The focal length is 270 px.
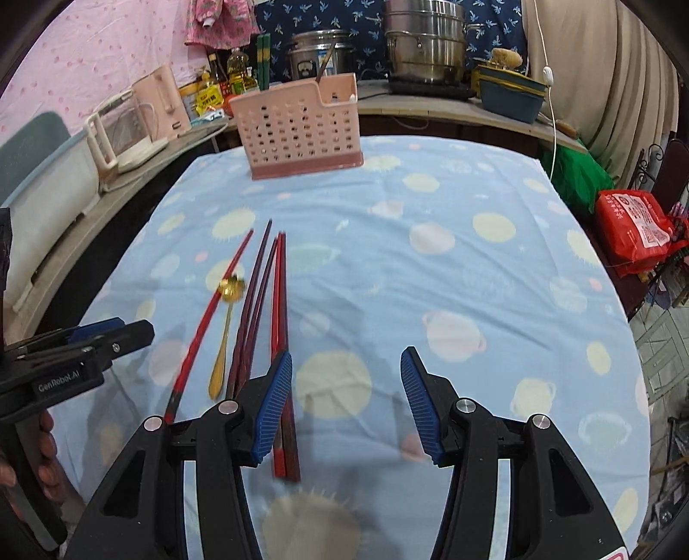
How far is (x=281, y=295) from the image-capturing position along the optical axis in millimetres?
228

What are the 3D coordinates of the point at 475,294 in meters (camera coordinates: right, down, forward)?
(0.109, 0.004, 0.208)

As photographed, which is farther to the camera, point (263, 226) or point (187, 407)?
point (263, 226)

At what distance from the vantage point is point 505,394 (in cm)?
15.3

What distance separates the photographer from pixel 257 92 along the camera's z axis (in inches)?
11.12

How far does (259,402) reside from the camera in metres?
0.078

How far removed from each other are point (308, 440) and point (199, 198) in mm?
415

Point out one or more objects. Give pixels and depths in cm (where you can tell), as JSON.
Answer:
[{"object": "yellow packet", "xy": [207, 101], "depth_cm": 69.9}, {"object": "red bag", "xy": [633, 228]}]

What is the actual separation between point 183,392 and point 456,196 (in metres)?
0.363

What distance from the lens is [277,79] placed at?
986mm

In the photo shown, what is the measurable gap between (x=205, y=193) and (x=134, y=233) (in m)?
0.376

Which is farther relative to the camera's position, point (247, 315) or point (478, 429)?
point (247, 315)

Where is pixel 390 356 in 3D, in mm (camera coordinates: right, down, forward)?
(31, 47, 184)

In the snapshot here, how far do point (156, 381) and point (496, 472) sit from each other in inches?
9.84

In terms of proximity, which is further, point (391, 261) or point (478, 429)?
point (391, 261)

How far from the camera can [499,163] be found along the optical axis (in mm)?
373

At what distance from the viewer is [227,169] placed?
0.452m

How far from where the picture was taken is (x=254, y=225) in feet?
1.009
